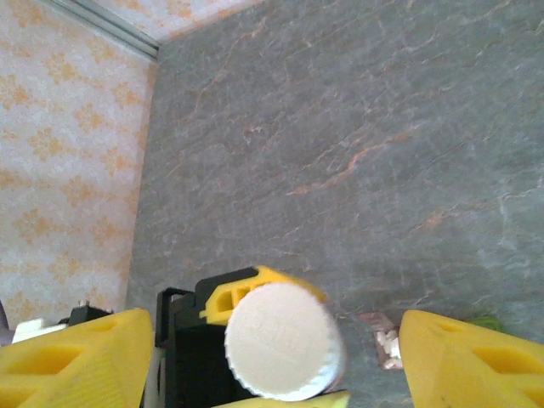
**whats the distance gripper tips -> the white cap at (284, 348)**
The fingertips are 3.4 centimetres from the white cap at (284, 348).

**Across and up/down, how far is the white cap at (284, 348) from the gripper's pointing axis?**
In gripper coordinates, pointing the fingers straight at the white cap at (284, 348) calls for a shift of 0.3 centimetres to the right and 2.9 centimetres down.

